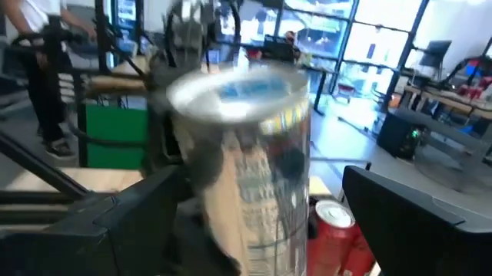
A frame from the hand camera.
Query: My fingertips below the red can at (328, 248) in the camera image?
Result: No.
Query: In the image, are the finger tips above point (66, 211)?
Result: Yes.
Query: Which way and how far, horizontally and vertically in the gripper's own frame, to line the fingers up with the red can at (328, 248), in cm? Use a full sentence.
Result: The in-plane displacement from the gripper axis to the red can at (328, 248) amounts to 10.1 cm to the right and 20.0 cm down.
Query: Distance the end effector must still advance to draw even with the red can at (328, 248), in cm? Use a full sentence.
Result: The forward offset of the red can at (328, 248) from the gripper's fingertips along the approach axis is 15.9 cm.
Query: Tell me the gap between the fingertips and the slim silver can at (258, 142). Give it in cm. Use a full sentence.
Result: The distance from the fingertips to the slim silver can at (258, 142) is 1.9 cm.
